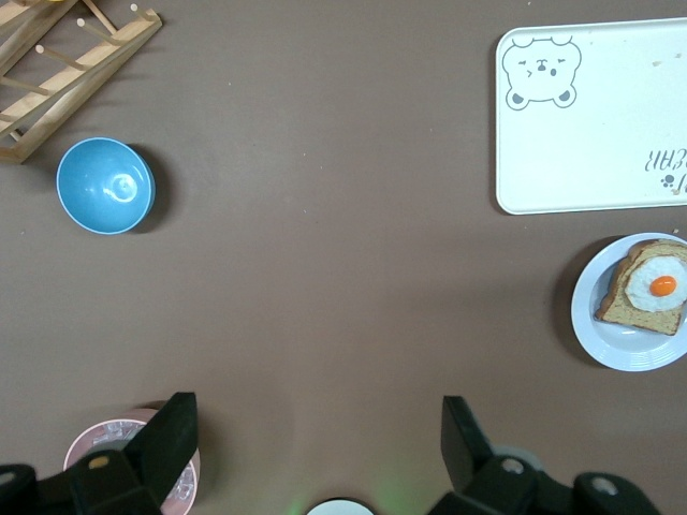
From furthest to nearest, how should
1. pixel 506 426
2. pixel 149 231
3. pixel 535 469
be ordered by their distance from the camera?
1. pixel 506 426
2. pixel 149 231
3. pixel 535 469

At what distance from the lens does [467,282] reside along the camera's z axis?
2.166ft

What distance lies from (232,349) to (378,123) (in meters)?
0.42

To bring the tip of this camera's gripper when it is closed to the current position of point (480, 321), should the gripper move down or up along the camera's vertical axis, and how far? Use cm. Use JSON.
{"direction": "down", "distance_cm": 3.3}

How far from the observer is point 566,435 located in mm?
702

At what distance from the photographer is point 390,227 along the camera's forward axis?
64.6 cm

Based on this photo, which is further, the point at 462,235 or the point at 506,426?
the point at 506,426

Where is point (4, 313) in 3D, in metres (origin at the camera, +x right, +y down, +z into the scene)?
(-0.552, 0.083, 0.666)

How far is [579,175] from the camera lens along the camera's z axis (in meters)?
0.63

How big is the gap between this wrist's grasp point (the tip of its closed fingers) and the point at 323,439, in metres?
0.59

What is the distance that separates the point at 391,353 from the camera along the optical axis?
0.68 metres

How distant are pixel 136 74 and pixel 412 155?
16.78 inches

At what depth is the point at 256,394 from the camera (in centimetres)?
68.9

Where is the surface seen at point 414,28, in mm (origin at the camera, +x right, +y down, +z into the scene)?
(99, -340, 600)

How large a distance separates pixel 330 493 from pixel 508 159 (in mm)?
627

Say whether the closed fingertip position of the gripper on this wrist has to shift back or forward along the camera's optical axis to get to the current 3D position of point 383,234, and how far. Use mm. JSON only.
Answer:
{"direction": "forward", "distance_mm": 483}

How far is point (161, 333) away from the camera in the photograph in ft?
2.20

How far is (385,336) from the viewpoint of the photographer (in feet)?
2.21

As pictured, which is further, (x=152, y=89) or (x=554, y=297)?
(x=554, y=297)

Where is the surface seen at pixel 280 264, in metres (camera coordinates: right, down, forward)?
(-0.104, 0.003, 0.654)

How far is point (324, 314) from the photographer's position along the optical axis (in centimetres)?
66.8

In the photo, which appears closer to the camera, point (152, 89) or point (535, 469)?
point (535, 469)

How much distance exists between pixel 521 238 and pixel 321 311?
1.097 feet

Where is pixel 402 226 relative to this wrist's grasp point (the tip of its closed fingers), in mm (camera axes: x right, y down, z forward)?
(96, -117, 482)

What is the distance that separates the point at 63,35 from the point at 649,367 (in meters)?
1.02

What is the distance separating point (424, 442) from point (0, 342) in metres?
0.72

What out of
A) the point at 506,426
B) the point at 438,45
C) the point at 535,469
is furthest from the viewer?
the point at 506,426
